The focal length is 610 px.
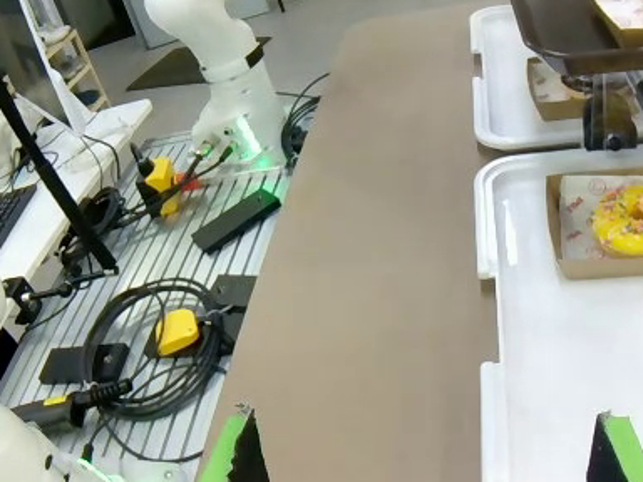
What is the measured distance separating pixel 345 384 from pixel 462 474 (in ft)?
0.450

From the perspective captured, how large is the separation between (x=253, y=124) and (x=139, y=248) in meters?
0.303

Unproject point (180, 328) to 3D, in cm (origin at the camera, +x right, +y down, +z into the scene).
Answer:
(-19.3, 11.7, 80.1)

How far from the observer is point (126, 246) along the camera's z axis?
3.469 ft

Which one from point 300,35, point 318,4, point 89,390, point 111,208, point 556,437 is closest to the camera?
point 556,437

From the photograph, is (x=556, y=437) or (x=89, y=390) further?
(x=89, y=390)

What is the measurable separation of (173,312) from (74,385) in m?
0.184

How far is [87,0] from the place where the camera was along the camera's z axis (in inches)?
184.48

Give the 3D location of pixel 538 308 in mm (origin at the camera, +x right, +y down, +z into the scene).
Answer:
(188, 59, 501)

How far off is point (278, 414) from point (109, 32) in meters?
5.250

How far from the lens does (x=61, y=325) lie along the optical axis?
0.939m

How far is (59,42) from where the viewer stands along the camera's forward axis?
10.303ft

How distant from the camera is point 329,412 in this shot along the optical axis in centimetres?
49.6

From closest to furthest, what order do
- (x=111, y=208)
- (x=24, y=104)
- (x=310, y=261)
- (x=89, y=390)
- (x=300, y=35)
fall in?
(x=310, y=261), (x=89, y=390), (x=111, y=208), (x=24, y=104), (x=300, y=35)

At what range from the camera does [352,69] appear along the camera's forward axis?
999 millimetres

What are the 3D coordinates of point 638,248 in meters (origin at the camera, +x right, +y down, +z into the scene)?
(0.279, 0.005, 0.484)

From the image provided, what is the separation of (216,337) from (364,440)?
1.215 ft

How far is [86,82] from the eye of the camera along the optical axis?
3890 mm

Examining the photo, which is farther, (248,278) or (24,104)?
(24,104)

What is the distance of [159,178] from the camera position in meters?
1.065

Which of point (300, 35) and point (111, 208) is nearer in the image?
point (111, 208)

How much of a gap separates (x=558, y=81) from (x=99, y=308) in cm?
78.0

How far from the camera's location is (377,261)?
61.8cm
